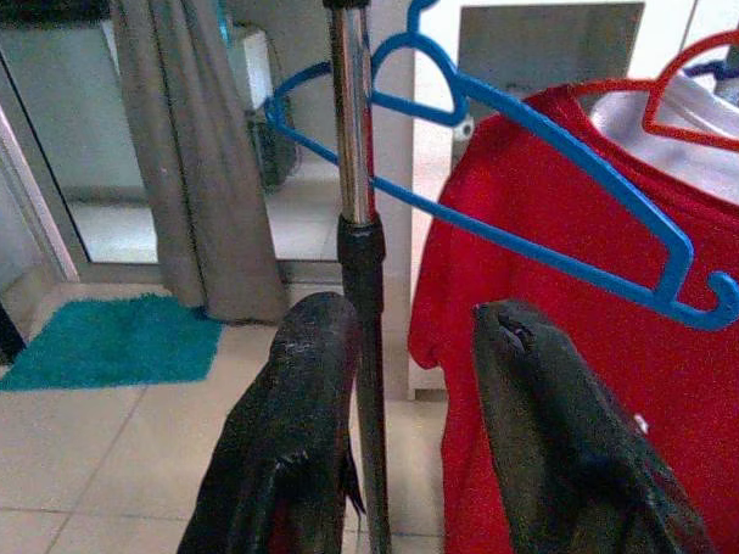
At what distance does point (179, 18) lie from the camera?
0.94 meters

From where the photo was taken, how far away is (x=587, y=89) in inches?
12.32

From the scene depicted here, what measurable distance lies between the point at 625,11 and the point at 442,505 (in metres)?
0.86

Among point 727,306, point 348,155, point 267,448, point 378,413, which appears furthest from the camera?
point 378,413

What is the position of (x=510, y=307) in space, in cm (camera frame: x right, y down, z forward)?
(2.5, 0.5, 8.9)

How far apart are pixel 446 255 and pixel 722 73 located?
0.24 metres

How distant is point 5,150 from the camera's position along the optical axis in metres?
1.34

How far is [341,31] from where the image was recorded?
24.1 centimetres

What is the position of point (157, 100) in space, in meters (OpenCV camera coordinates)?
(-0.438, -0.365, 1.026)

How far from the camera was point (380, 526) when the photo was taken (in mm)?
543

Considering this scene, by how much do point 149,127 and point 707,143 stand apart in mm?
1044

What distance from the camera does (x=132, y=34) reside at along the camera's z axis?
96.8 cm

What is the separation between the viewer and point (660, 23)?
67.1 cm

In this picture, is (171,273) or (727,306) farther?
(171,273)

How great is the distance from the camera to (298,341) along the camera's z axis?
0.258 ft

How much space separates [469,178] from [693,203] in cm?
17.0

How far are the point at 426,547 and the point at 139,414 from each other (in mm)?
702

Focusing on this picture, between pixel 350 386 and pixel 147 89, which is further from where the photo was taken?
pixel 147 89

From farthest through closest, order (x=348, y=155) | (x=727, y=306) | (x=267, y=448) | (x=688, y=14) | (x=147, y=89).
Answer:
(x=147, y=89)
(x=688, y=14)
(x=348, y=155)
(x=727, y=306)
(x=267, y=448)

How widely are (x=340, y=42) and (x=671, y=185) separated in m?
0.21

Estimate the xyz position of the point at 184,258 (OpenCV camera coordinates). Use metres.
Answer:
(-0.452, -0.045, 1.215)

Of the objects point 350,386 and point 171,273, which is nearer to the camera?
point 350,386

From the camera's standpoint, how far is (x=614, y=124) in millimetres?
377
